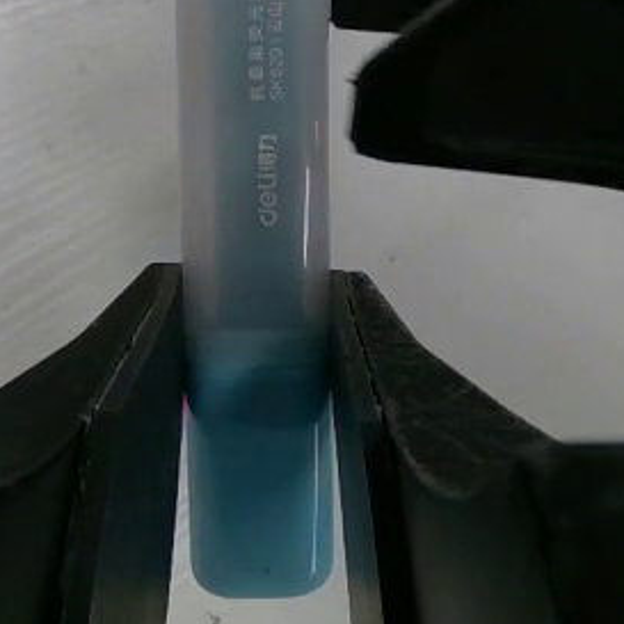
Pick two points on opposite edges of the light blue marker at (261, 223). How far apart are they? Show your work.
True span ≈ 2.2 cm
Edge pixels: (184, 225), (326, 222)
Span in the image = √((326 − 184)² + (225 − 222)²) = 142 px
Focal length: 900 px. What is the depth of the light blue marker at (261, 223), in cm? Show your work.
Distance from the camera = focal length × true span ÷ span in the image = 900 × 2.2 ÷ 142 = 13.9 cm
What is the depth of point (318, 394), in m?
0.14
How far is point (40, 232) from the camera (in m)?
0.24
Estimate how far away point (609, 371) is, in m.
0.36
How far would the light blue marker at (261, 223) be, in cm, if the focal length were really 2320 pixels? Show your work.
Distance from the camera = focal length × true span ÷ span in the image = 2320 × 2.2 ÷ 142 = 35.9 cm
